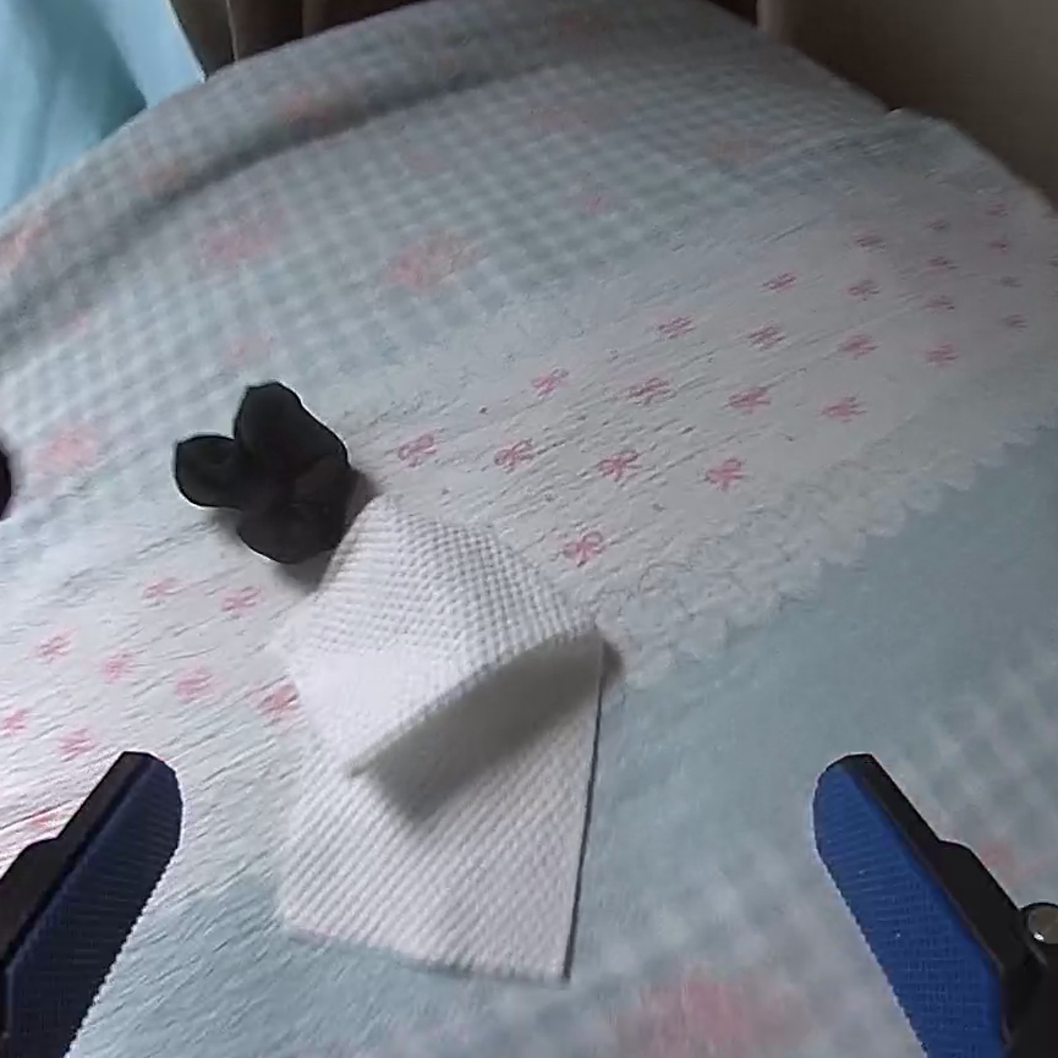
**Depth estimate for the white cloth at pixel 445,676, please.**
~22.3 cm

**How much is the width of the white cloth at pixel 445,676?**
~9.3 cm

